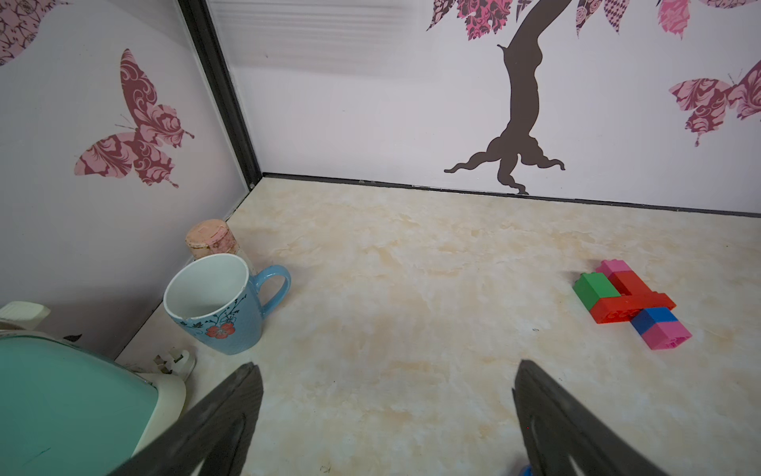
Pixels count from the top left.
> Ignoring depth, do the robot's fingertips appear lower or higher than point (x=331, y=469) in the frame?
higher
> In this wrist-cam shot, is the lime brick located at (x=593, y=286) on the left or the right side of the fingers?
right
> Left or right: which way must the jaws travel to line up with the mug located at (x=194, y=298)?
left
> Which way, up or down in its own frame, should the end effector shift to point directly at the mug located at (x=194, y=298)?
down
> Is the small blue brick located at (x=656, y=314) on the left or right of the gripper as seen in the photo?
right
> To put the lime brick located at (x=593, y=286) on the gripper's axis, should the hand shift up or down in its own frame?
down
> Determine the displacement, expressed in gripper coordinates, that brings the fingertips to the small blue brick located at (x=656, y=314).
right 352 mm, down 160 mm, forward 196 mm
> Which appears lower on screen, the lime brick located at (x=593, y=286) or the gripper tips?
the gripper tips
